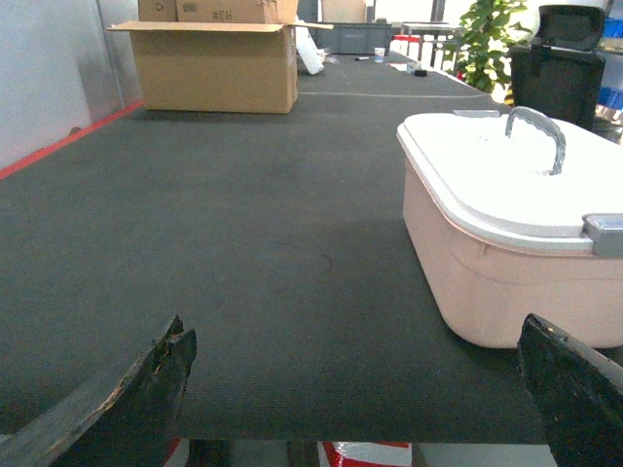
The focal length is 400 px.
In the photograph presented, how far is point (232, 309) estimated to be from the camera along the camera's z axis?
429 mm

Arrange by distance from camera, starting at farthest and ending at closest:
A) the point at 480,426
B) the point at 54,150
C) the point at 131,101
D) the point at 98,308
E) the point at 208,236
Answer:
the point at 131,101, the point at 54,150, the point at 208,236, the point at 98,308, the point at 480,426

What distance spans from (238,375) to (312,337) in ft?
0.268

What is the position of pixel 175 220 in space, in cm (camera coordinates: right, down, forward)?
(-22.1, -3.4, 60.8)

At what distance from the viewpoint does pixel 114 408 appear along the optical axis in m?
0.069

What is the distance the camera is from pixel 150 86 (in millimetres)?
1163

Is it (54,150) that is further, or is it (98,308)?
(54,150)

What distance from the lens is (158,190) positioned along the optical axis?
0.705 meters

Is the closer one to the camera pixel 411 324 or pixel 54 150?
pixel 411 324

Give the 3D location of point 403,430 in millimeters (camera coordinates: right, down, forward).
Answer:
(76, 167, 345)

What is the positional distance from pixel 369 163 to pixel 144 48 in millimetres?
762

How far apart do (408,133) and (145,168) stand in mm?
555

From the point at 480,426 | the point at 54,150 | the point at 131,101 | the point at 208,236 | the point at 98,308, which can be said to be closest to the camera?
the point at 480,426

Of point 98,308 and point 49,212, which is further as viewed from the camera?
point 49,212

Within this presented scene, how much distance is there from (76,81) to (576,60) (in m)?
1.673

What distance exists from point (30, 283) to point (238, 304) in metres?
0.255

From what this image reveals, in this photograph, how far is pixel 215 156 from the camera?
0.864 m

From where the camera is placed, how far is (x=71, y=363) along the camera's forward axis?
36.6 centimetres

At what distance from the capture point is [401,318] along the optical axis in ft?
1.372

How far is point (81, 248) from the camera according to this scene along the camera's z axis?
533 mm

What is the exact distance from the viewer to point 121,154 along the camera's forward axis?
0.869 m

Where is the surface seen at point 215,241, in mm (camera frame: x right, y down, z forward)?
(-144, -1, 553)

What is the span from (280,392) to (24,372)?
0.777 ft
